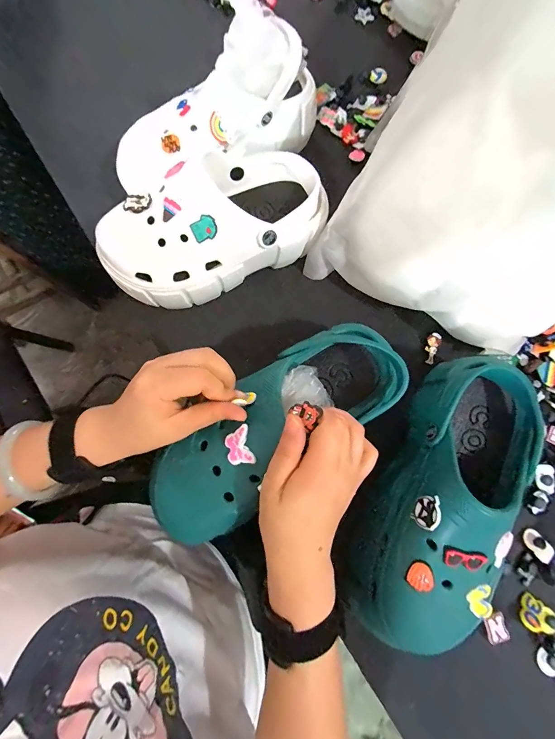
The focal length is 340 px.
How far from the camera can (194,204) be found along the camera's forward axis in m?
0.337

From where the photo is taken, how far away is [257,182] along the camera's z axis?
0.378 meters

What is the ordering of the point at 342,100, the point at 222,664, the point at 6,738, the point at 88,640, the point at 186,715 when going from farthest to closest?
the point at 342,100, the point at 222,664, the point at 186,715, the point at 88,640, the point at 6,738

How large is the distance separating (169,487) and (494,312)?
358mm

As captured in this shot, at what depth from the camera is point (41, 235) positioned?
901 mm

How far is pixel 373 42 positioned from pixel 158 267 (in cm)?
51.0

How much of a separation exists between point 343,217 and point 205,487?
0.951ft

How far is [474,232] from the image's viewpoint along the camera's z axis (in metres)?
0.310

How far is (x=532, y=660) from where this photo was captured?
33.9cm

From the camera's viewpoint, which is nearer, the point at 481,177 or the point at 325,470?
the point at 325,470

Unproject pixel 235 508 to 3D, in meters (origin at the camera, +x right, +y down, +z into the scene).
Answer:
(-0.034, 0.114, 0.282)

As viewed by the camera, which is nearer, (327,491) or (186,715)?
(327,491)

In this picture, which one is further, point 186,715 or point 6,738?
point 186,715

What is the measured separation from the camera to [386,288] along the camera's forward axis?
378 mm

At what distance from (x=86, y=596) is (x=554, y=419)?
1.589 ft

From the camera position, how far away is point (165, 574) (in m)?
0.349

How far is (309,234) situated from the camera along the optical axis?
37.2cm

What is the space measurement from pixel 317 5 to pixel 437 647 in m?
0.837

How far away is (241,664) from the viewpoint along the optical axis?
0.380 meters

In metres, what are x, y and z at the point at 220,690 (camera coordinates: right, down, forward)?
(-0.056, 0.315, 0.337)

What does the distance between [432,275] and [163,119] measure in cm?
32.4

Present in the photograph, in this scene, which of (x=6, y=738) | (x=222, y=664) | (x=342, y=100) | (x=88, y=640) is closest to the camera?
(x=6, y=738)

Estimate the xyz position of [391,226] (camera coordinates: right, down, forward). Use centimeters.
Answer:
(11.1, -13.9, 33.5)
